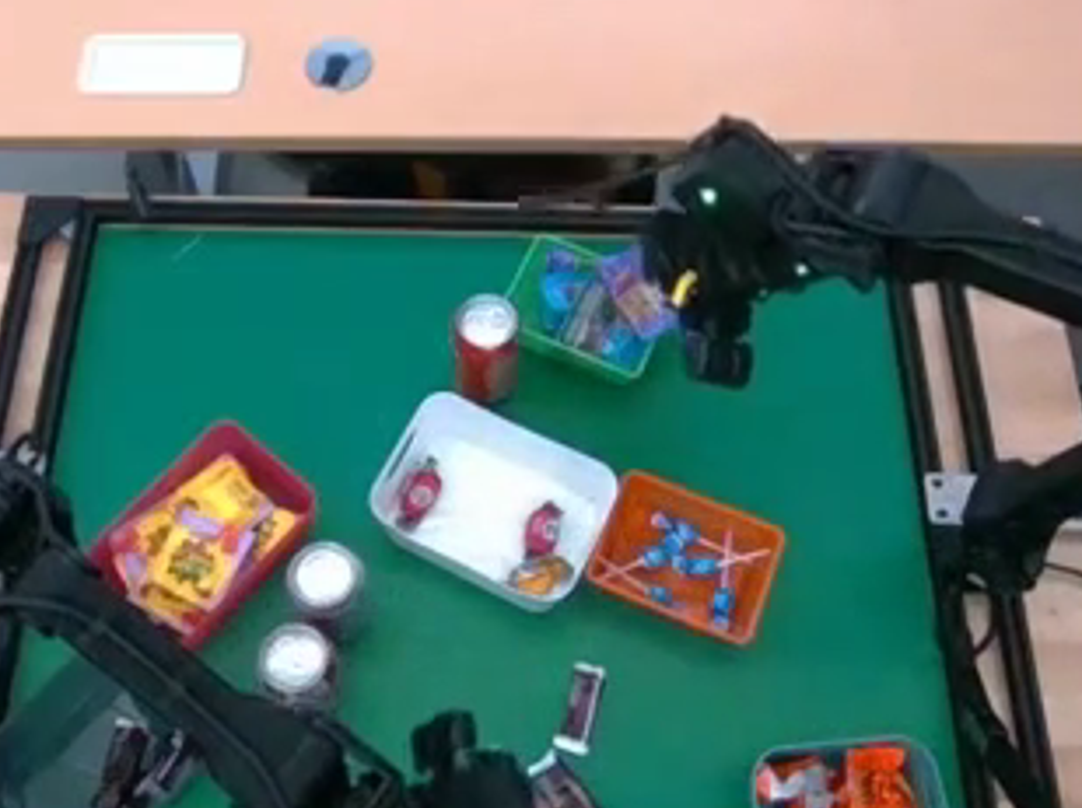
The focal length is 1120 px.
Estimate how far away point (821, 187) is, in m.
0.724
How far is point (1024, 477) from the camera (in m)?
0.903
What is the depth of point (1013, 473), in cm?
91.5
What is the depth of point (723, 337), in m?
0.841
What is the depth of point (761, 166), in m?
0.719
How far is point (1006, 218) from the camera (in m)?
0.684
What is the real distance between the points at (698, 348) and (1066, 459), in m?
0.298
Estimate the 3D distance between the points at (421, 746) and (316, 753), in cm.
17.1
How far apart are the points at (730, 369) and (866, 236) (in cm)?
18.0
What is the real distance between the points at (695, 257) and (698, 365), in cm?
8.2
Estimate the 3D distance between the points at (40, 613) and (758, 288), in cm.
52.8
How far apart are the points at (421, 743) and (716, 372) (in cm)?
35.6
